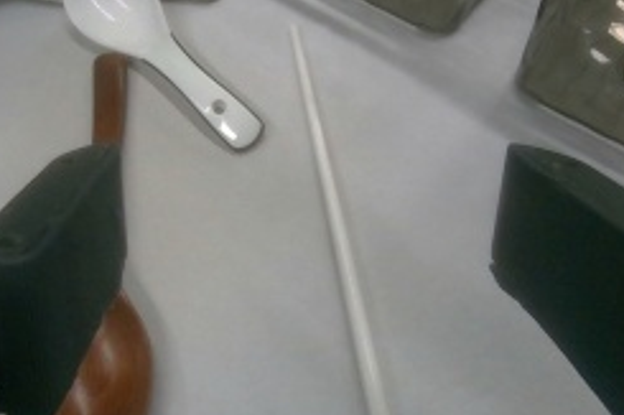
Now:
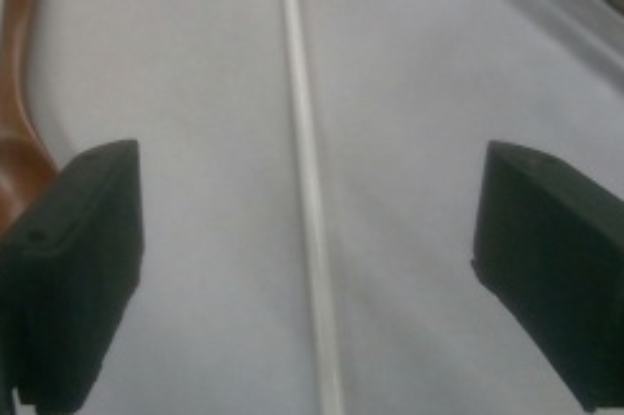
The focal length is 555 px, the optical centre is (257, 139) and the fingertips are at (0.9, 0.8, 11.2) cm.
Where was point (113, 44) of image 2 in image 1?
[178, 206]
